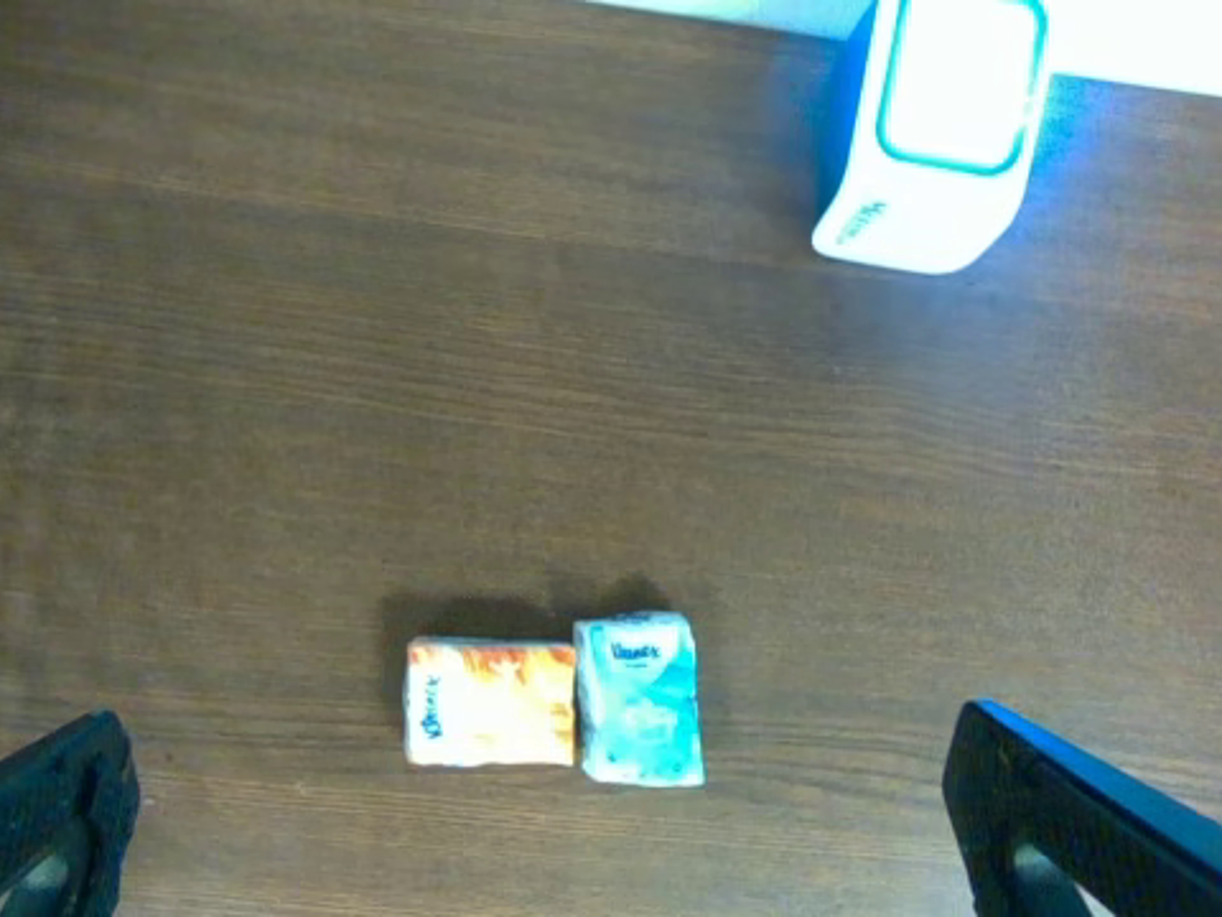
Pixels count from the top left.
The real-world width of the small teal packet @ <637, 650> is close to 5.0 cm.
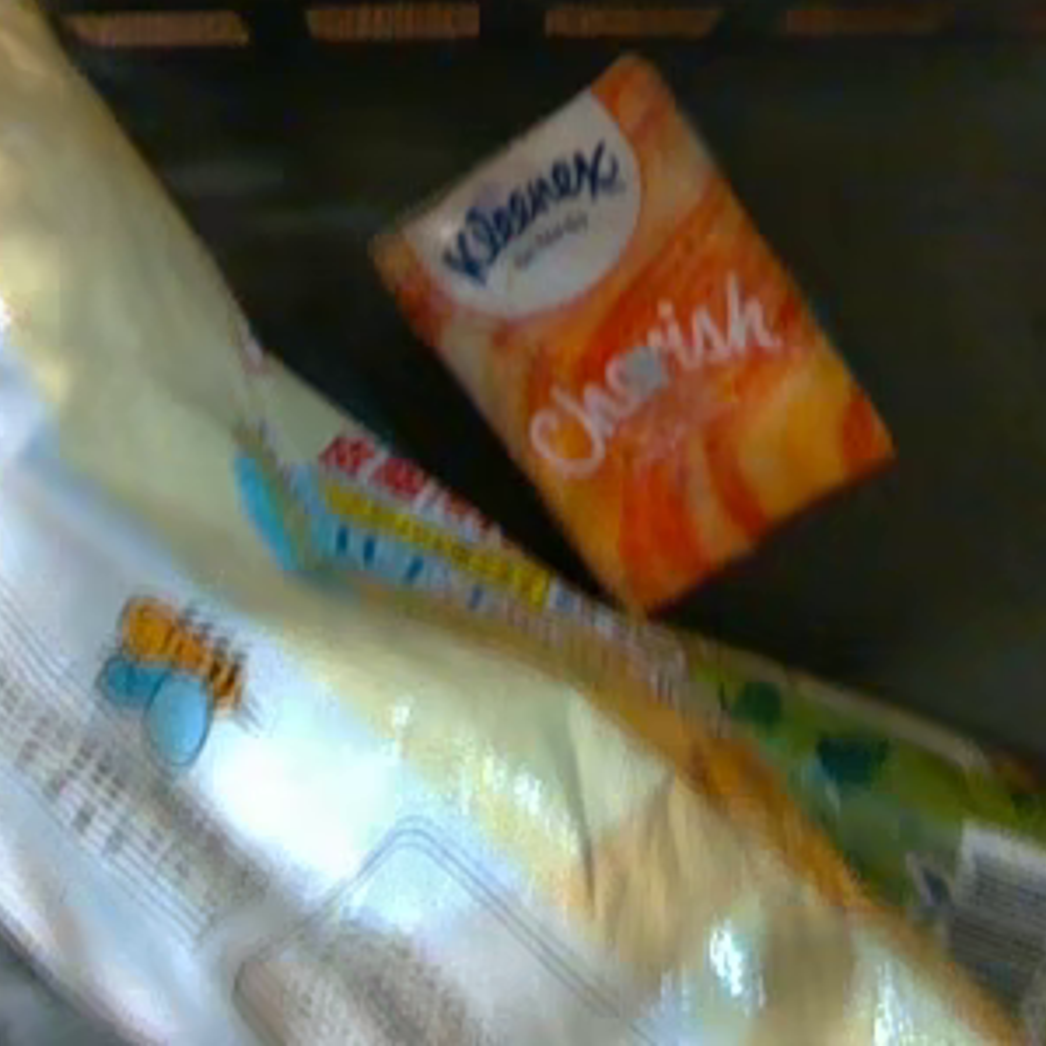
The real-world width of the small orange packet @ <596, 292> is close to 5.2 cm.
